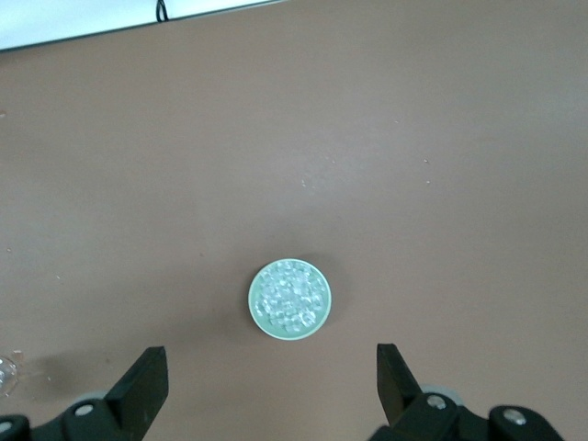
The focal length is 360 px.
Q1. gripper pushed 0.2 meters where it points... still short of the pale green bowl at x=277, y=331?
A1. Yes

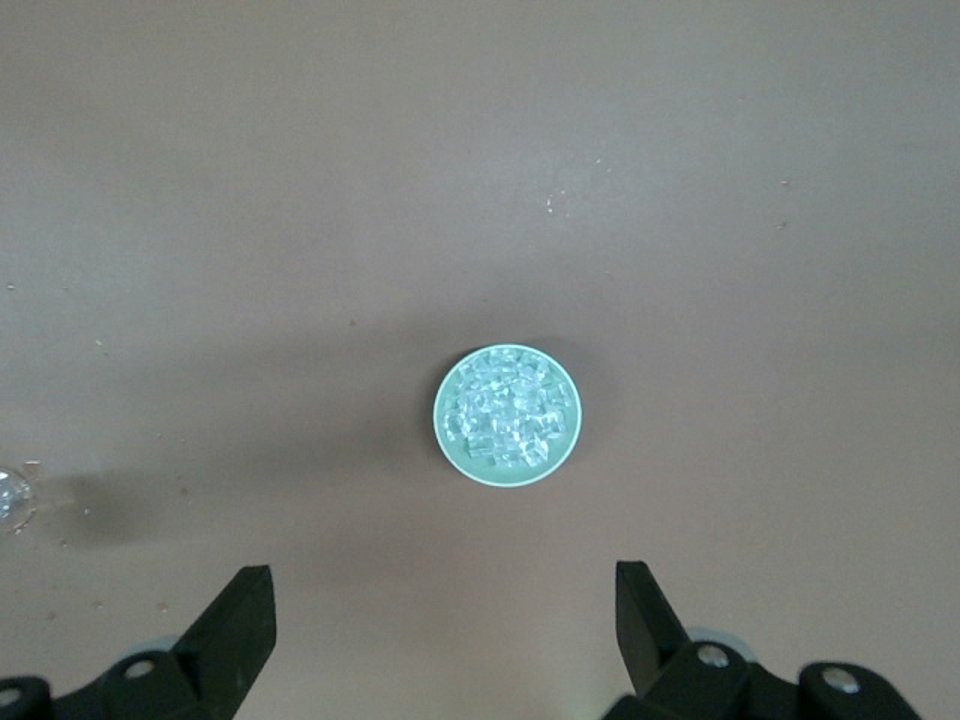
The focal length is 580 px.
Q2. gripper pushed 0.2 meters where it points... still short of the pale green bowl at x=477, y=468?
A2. Yes

